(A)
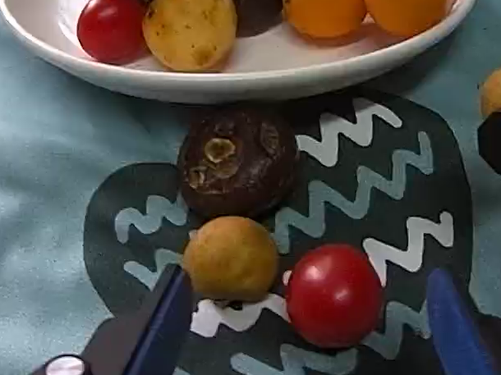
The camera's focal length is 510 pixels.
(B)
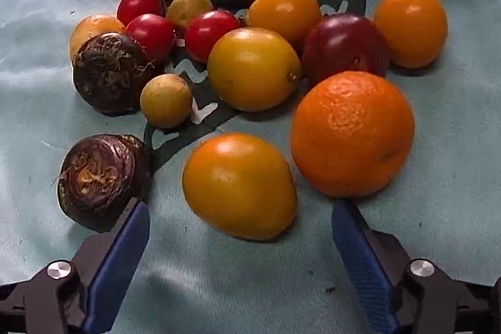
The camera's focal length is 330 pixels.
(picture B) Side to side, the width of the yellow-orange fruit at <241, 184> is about 4.3 cm.
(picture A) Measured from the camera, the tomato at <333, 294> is 13.5 cm away.
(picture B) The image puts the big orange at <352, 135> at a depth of 10.2 cm.
